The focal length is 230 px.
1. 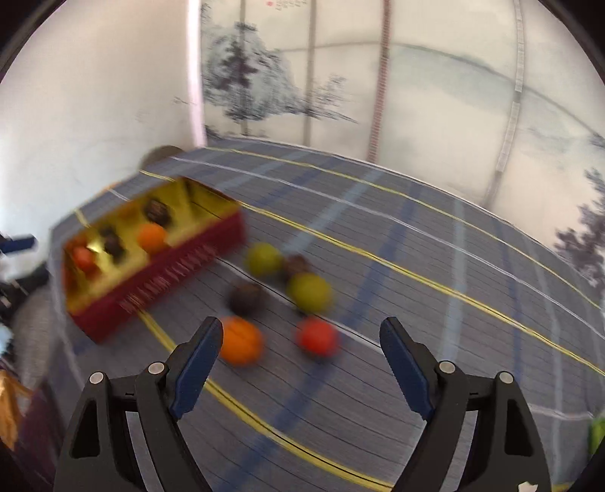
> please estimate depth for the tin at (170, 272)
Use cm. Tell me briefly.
The depth is 21.0 cm.
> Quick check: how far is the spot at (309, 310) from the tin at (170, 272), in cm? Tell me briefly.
roughly 14.3 cm
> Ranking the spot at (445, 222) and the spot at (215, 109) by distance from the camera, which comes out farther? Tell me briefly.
The spot at (215, 109) is deeper.
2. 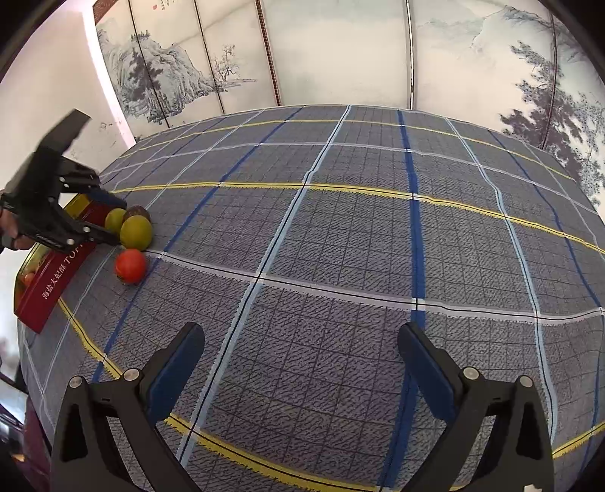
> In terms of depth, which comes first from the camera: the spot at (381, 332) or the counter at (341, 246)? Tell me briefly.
The spot at (381, 332), I think.
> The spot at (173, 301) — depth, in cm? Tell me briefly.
Roughly 15.3 cm from the viewpoint.
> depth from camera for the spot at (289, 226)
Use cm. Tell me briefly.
18.6 cm.
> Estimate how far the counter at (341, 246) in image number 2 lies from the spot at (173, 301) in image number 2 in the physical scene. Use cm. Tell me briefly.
Just about 13.0 cm.
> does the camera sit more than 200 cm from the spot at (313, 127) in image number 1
Nope.
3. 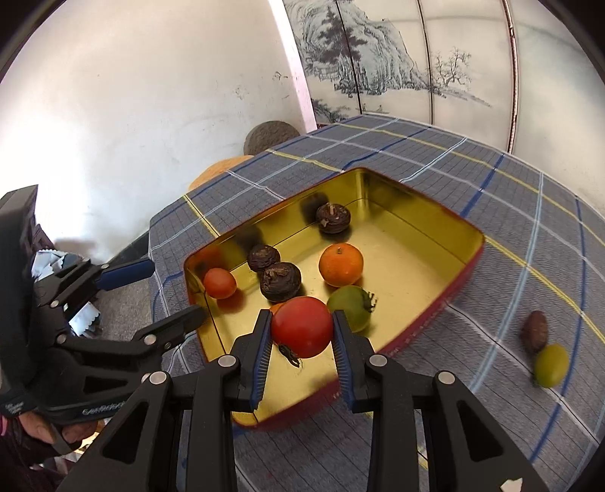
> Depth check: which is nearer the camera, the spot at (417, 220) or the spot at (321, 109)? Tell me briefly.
The spot at (417, 220), I think.
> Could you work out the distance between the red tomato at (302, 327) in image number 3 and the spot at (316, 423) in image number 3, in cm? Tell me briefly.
About 9.5 cm.
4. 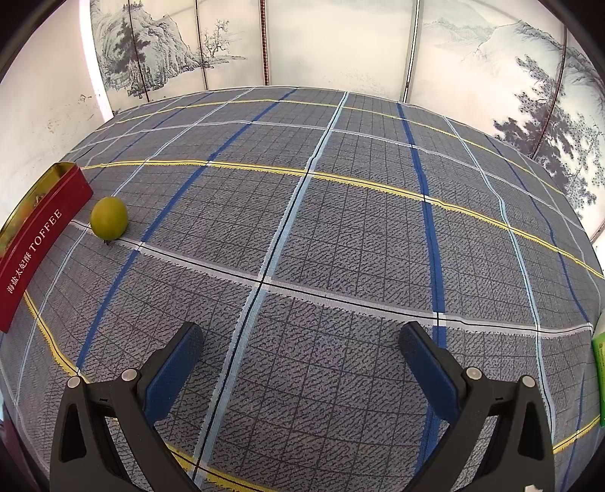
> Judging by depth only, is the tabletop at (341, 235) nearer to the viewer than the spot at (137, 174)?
Yep.
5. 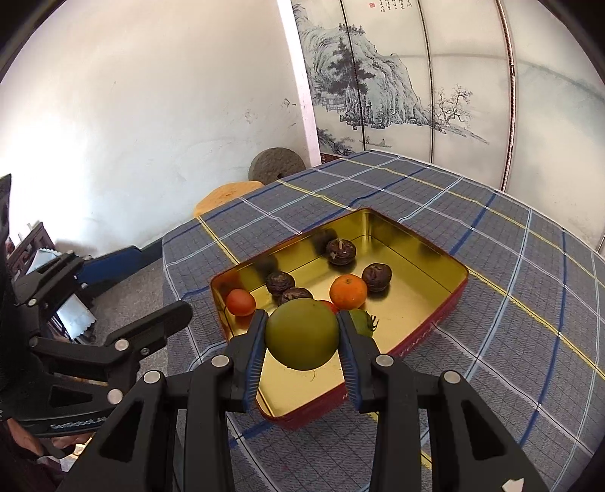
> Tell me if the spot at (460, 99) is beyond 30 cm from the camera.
Yep.
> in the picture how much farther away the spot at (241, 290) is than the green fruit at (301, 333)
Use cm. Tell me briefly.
Around 15.9 cm, I think.
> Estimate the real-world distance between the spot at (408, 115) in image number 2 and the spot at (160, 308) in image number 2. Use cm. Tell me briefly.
Roughly 48.1 cm.
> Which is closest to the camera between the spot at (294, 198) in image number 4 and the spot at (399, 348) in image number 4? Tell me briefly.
The spot at (399, 348) in image number 4, by the look of it.
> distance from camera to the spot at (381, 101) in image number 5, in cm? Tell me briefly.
Looks like 105.9 cm.
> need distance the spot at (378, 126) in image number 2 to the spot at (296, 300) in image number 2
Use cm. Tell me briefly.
It's about 31.8 cm.
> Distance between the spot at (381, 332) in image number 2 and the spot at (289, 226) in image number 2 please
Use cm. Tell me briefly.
The distance is about 10.9 cm.
